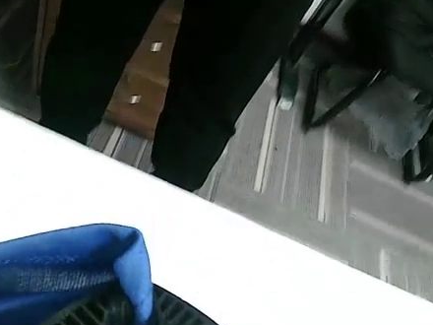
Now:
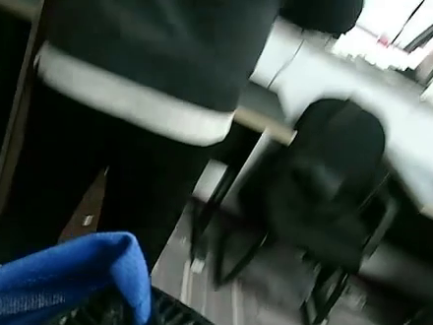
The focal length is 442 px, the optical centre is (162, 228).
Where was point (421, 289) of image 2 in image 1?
out of view
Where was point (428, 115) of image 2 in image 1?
out of view
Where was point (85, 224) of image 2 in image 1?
[154, 49]
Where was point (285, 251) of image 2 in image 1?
[395, 87]
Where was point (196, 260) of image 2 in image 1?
[283, 99]
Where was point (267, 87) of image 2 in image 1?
out of view
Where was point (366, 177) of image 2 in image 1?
out of view
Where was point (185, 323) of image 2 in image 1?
on the gripper
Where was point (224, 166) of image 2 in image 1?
out of view
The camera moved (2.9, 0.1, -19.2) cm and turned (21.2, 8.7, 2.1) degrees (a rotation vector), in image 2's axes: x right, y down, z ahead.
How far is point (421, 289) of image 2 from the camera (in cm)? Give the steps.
In image 1: out of view, so can't triangulate
Depth by eye ~ 214.0 cm
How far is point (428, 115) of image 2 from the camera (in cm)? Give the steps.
In image 1: out of view, so can't triangulate
Depth by eye ~ 182.8 cm
